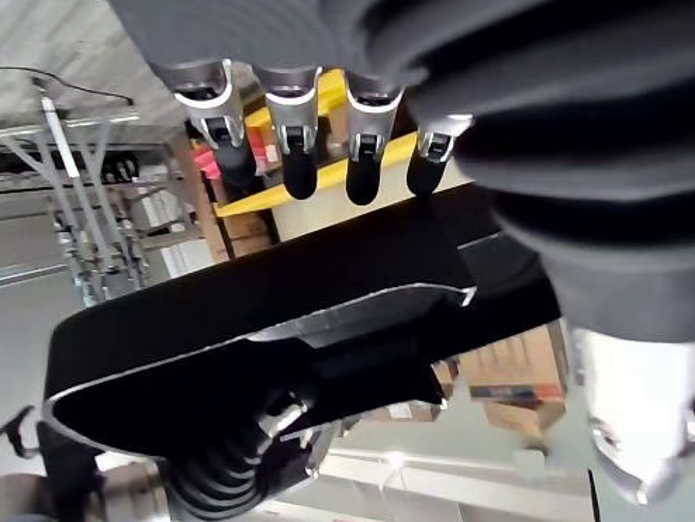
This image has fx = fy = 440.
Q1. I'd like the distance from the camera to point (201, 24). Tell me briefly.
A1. The distance from the camera to point (201, 24) is 0.077 m.

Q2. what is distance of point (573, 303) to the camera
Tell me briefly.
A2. The distance between the lens and point (573, 303) is 0.090 m.

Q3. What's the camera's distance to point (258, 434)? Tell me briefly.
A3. Point (258, 434) sits 0.254 m from the camera.

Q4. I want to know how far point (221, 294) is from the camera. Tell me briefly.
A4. Judging by eye, point (221, 294) is 0.174 m from the camera.

